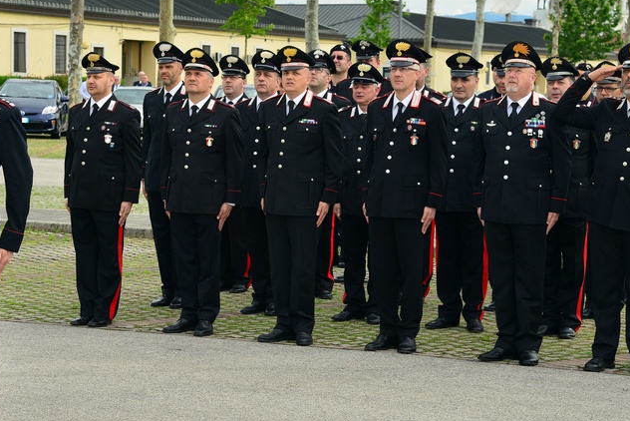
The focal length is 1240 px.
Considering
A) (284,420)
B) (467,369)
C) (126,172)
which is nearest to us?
(284,420)

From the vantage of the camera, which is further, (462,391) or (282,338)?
(282,338)

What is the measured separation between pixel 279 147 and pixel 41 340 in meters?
2.35

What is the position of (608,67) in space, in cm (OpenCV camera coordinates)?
(200, -98, 851)

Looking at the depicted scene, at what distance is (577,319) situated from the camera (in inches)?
410

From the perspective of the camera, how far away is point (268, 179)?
974 cm

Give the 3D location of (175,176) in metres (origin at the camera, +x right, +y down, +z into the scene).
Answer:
(-1.13, -0.28, 10.04)

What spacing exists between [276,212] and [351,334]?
120cm

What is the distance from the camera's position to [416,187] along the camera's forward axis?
9.23 metres

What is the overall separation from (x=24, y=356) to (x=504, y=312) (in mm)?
3442

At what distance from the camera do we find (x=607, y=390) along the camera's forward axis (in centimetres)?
782

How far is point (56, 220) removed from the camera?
16.4m

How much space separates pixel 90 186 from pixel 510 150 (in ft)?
11.2

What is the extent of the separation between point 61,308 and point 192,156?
1.88 metres

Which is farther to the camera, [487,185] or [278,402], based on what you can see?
[487,185]

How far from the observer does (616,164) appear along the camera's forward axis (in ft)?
28.4

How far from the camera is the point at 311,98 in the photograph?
31.5 ft

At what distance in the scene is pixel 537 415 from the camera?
706 cm

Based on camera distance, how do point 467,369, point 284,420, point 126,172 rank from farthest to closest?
point 126,172, point 467,369, point 284,420

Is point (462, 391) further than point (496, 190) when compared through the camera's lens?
No

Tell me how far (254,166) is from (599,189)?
388 cm

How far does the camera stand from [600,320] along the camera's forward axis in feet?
28.5

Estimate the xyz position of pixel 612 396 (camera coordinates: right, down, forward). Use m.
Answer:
(1.82, 1.14, 7.64)
